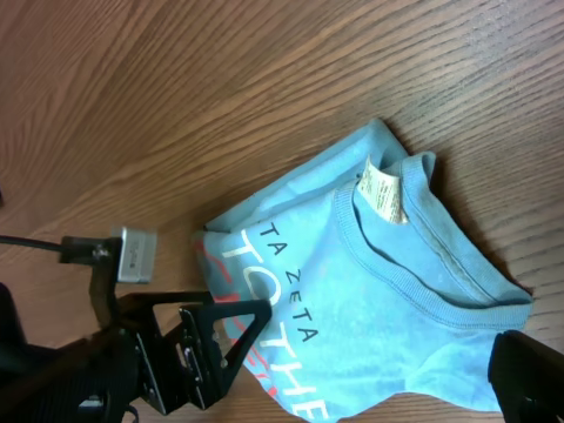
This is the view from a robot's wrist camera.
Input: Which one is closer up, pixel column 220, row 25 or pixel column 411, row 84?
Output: The closer one is pixel column 411, row 84.
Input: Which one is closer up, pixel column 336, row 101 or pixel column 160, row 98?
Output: The closer one is pixel column 336, row 101.
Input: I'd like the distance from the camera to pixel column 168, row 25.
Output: Depth: 33.9 centimeters.
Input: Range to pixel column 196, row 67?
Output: Looks like 33.5 centimeters.
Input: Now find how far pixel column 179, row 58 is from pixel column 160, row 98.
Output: I get 4.5 centimeters.
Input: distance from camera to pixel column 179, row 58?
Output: Approximately 34.3 centimeters.
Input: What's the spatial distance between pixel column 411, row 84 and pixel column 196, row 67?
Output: About 18.8 centimeters, straight-line.
